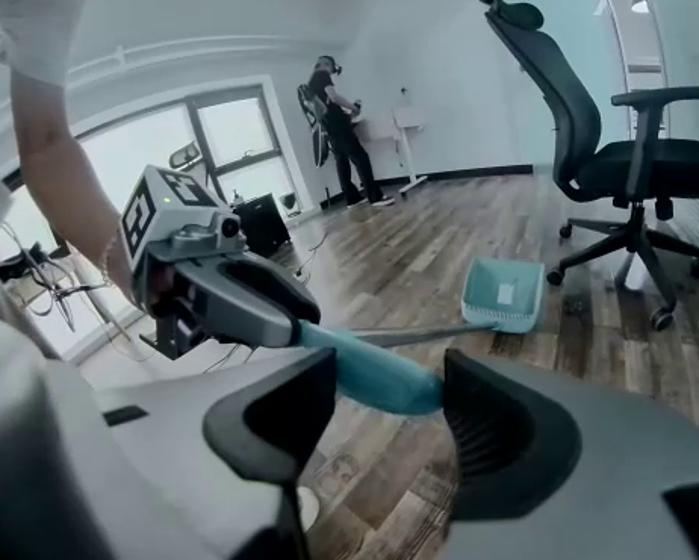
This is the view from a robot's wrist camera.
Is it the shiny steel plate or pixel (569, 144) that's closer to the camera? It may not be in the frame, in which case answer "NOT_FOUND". NOT_FOUND
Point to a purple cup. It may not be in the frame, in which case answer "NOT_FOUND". NOT_FOUND
